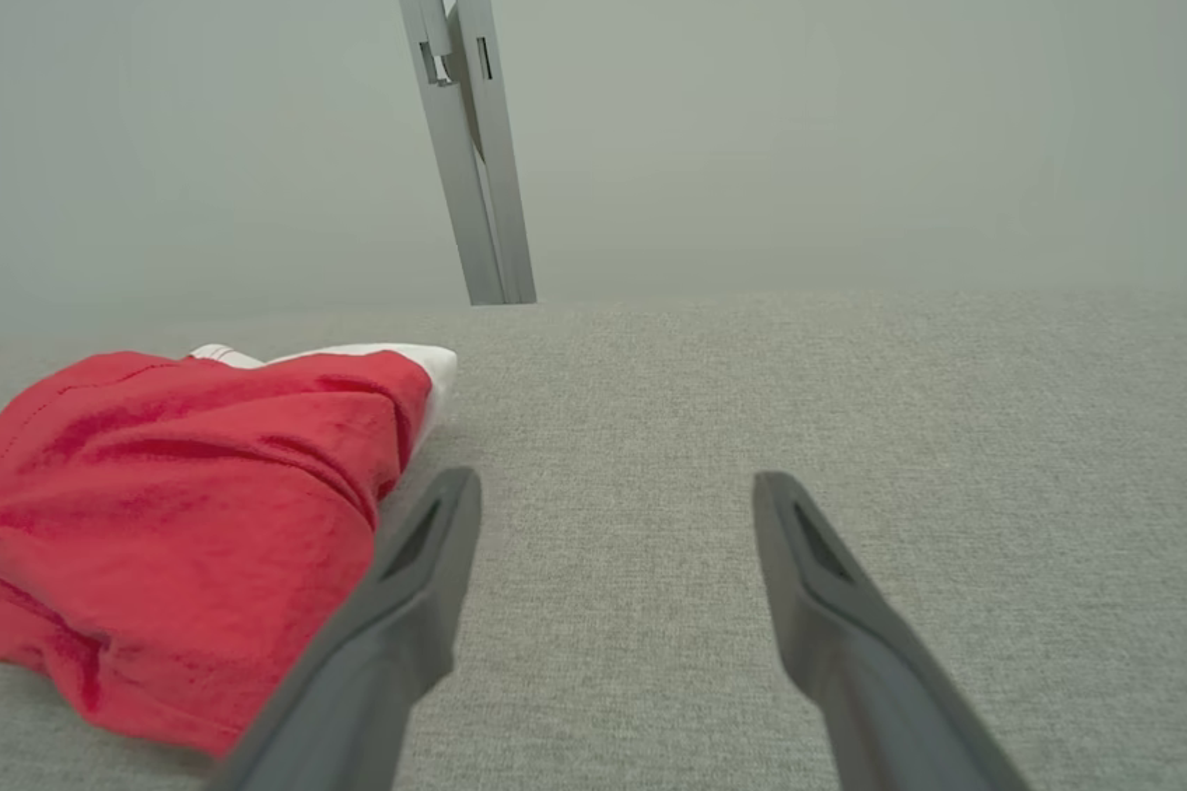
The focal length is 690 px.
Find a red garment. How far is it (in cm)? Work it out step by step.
Location: (153, 503)
Edge pixels: (65, 699), (194, 359)
Size in the image = √((194 - 65)² + (699 - 359)²) = 364 px
Real size ≈ 11.8 cm
Depth = focal length × real size / size in the image = 690 × 11.8 / 364 = 22.4 cm
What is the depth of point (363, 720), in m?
0.068
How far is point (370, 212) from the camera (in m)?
0.731
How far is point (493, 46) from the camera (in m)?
0.634
